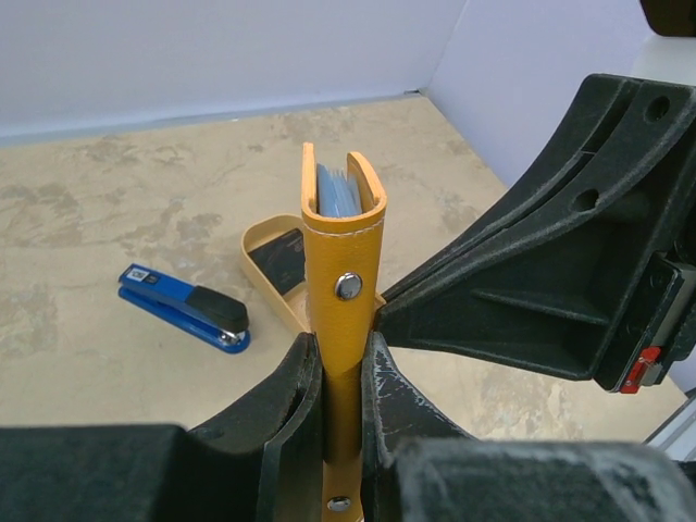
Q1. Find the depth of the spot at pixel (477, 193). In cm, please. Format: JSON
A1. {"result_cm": 80.3}

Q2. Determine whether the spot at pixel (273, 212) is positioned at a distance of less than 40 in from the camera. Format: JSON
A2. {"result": true}

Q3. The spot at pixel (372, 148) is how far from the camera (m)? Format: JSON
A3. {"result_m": 0.796}

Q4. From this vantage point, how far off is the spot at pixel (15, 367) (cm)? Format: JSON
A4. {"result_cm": 45.8}

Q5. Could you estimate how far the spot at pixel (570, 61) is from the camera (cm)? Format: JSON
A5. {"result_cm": 72.1}

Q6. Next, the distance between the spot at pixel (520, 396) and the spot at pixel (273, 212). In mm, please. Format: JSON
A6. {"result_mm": 409}

